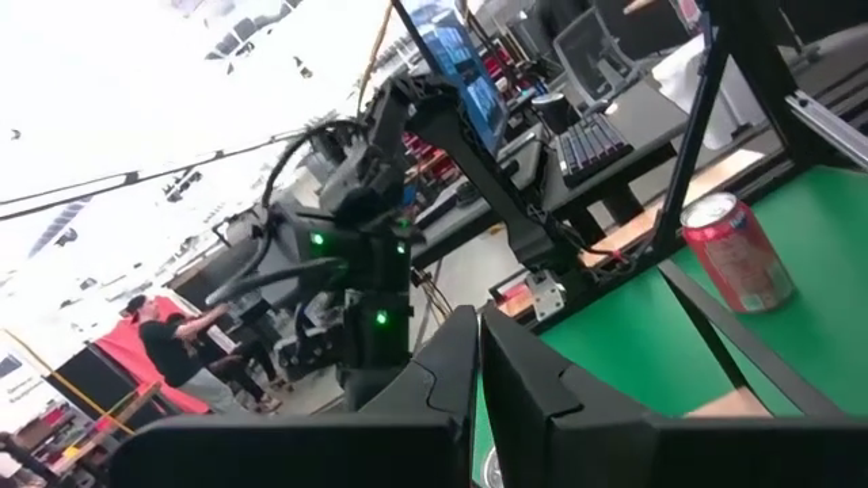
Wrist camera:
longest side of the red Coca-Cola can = 5.2 in
